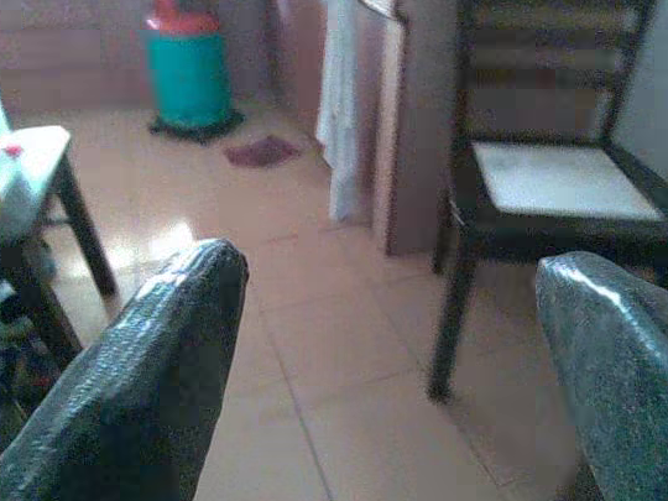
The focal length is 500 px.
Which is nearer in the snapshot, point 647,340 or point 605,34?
point 647,340

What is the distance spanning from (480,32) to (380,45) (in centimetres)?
24.8

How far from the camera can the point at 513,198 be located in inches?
32.82

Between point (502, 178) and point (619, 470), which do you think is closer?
point (619, 470)

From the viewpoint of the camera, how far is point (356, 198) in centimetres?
144.3

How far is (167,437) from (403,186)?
1.197 m

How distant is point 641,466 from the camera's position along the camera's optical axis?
69mm

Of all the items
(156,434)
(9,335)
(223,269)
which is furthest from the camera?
(9,335)

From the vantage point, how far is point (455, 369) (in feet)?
3.436

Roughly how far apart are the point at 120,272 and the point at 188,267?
1.313m

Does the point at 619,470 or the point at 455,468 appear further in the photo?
the point at 455,468

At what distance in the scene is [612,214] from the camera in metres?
0.799

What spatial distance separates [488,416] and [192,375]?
0.986m

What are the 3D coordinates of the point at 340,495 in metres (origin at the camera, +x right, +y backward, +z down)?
(0.011, -0.847, 0.411)

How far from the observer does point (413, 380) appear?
1022 mm

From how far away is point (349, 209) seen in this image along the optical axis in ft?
4.797

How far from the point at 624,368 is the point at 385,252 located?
127.6 centimetres

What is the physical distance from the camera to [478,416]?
958mm

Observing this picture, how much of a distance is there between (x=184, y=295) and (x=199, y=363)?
0.010m

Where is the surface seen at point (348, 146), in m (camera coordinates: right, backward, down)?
(0.038, -1.318, -0.275)

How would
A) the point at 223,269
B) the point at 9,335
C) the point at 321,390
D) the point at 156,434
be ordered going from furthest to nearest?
the point at 321,390, the point at 9,335, the point at 223,269, the point at 156,434

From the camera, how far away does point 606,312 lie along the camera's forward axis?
0.250 feet

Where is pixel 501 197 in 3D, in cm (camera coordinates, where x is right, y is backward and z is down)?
(28.0, -83.3, -9.0)
